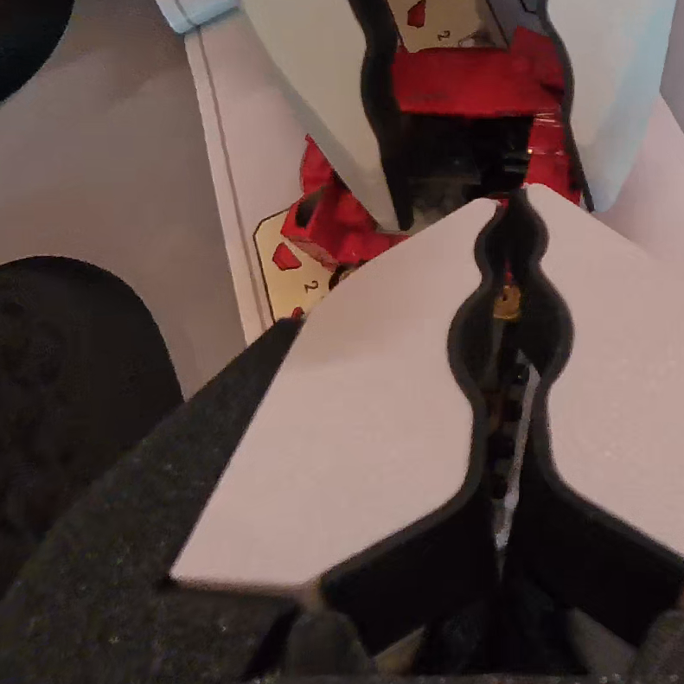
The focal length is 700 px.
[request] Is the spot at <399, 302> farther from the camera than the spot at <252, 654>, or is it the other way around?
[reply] the spot at <399, 302>
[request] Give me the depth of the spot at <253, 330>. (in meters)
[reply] 0.204m
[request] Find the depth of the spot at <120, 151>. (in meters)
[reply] 0.247m
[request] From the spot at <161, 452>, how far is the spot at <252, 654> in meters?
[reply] 0.027m
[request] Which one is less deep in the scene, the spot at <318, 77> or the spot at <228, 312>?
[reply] the spot at <318, 77>
